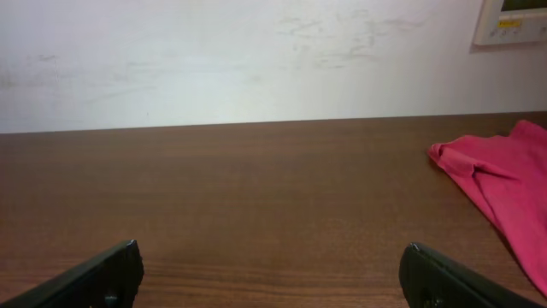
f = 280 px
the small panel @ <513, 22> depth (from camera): 0.510 m
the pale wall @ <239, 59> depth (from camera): 0.576 m
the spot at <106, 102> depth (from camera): 0.635 m
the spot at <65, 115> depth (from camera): 0.655 m
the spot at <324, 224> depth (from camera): 0.341 m
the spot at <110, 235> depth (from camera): 0.355 m
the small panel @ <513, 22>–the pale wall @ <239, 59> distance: 0.520 m
